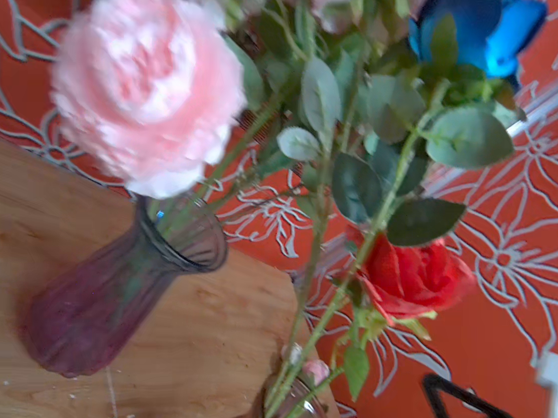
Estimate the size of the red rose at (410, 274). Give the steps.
Real size ≈ 5.5 cm
Endpoints: (373, 303), (445, 248)
Size in the image = √((445 − 373)² + (303 − 248)²) = 91 px
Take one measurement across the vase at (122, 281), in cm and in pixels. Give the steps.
Real size ≈ 23.0 cm
Endpoints: (34, 358), (206, 208)
Size in the image = √((206 − 34)² + (358 − 208)²) = 228 px
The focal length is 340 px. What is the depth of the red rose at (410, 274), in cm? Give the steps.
Distance from the camera = focal length × real size / size in the image = 340 × 5.5 / 91 = 20.5 cm
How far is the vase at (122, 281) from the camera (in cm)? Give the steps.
Distance from the camera = focal length × real size / size in the image = 340 × 23.0 / 228 = 34.3 cm
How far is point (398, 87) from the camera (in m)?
0.194
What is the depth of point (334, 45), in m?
0.225
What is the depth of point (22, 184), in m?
0.463
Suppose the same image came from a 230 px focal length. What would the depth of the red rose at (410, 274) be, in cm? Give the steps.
Distance from the camera = focal length × real size / size in the image = 230 × 5.5 / 91 = 13.9 cm
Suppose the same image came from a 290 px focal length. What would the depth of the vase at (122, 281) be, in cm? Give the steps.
Distance from the camera = focal length × real size / size in the image = 290 × 23.0 / 228 = 29.3 cm
